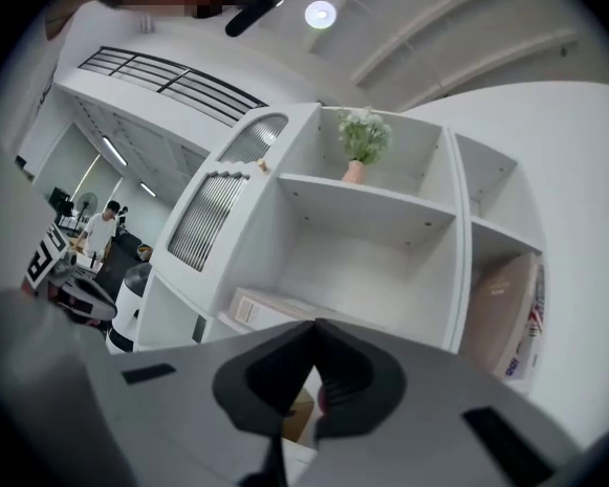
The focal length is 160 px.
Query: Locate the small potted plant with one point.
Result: column 361, row 138
